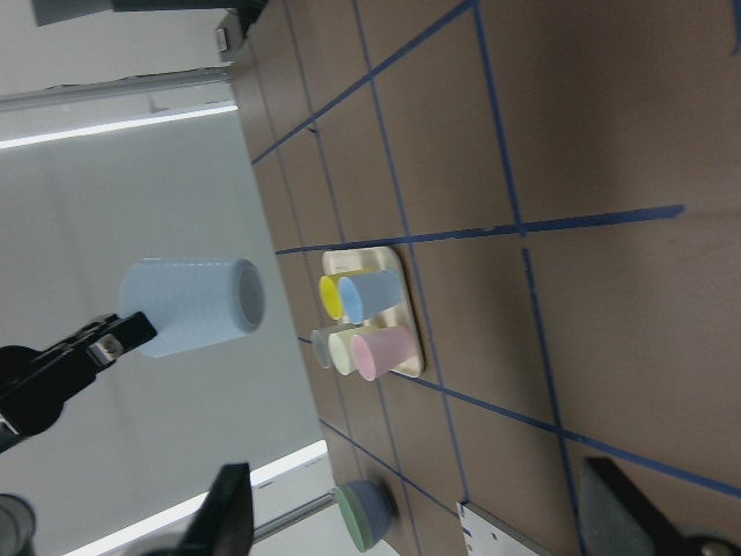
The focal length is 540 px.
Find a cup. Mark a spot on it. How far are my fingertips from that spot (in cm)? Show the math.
Where the fingertips would meet: pixel (412, 472), depth ~ 16.0 cm
Cup: pixel (379, 352), depth ~ 74.4 cm
Ahead = object depth - fingertip depth = 74.4 - 16.0 = 58.4 cm
Right of the fingertips ~ -0.3 cm
Down from the fingertips ~ 4.6 cm
Distance = sqrt(ahead**2 + right**2 + down**2) = sqrt(58.4**2 + (-0.3)**2 + 4.6**2) = 58.6 cm
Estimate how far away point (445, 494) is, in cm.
80.5
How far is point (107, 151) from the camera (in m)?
1.257
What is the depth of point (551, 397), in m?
0.561
